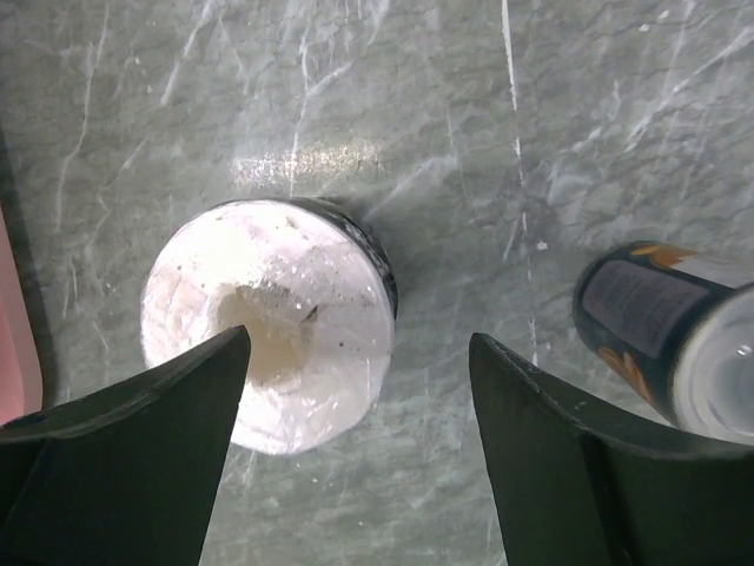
How far should the end effector advance along its axis to be level with the tin can at 663,311 in cm? Round it. Write numbers in words.
three centimetres
How far off is the cream-wrapped roll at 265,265 from the hand's fingertips in cm? Round it. Write numbers in words.
four centimetres
Identify whether the tin can at 663,311 is left or right of the gripper in the image.
right
